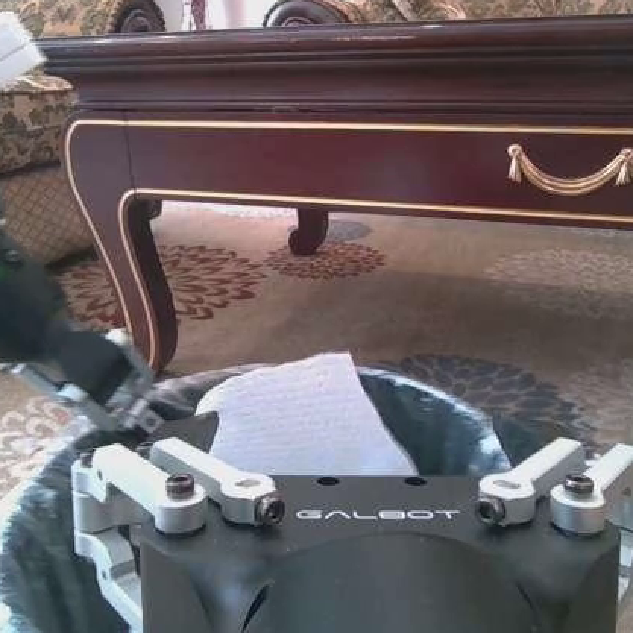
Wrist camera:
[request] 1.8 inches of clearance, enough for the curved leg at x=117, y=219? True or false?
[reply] False.
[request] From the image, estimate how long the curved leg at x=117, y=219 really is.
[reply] Measured along its longest side, the curved leg at x=117, y=219 is about 14.6 inches.
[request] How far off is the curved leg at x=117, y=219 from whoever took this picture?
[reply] The depth at the curved leg at x=117, y=219 is 33.5 inches.
